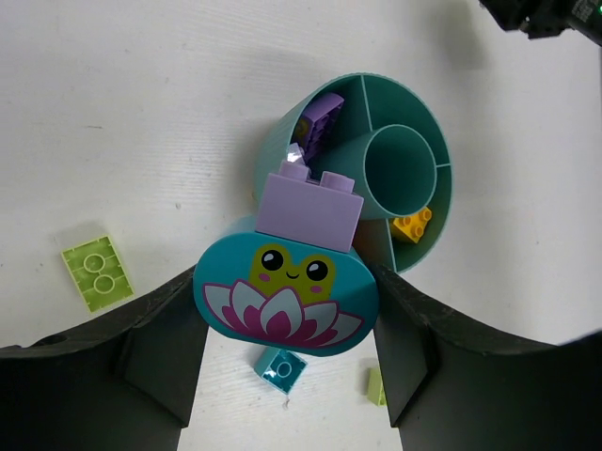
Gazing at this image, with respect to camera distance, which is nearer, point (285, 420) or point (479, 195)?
point (285, 420)

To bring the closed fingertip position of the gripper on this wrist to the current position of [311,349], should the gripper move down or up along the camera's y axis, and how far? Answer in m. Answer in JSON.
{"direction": "down", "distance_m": 0.025}

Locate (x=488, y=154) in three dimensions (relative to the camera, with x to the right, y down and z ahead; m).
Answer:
(0.230, -0.095, 0.455)

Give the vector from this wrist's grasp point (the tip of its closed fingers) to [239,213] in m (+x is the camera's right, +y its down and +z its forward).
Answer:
(-0.050, -0.031, 0.169)

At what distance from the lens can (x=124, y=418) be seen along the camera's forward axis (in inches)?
3.01

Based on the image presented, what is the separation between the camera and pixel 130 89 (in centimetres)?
28.2

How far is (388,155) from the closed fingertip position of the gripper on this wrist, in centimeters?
16.7

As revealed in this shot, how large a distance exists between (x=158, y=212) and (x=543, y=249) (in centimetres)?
49.3

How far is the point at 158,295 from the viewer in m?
0.106

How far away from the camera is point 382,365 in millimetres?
121

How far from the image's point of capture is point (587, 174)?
55.1 cm

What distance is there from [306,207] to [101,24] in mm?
265

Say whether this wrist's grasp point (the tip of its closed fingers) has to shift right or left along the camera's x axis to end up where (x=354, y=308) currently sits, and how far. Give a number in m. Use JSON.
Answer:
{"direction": "right", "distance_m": 0.023}

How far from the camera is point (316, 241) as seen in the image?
11.8 centimetres

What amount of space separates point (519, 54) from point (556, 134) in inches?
4.96

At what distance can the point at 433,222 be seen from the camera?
0.997ft

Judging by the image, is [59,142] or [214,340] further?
[214,340]

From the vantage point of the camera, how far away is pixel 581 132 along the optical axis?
1.792ft

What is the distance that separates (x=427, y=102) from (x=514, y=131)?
151 millimetres

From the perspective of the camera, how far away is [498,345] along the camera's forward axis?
6.5 centimetres

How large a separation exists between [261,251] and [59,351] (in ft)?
0.206

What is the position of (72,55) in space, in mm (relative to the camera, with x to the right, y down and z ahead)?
(-168, -128, 266)

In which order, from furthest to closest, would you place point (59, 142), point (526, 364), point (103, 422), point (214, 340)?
point (214, 340) → point (59, 142) → point (103, 422) → point (526, 364)

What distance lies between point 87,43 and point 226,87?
105 millimetres

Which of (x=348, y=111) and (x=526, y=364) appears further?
(x=348, y=111)

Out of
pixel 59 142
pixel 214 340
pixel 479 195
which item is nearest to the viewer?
pixel 59 142

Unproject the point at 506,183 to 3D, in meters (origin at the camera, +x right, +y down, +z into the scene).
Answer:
(0.261, -0.061, 0.470)
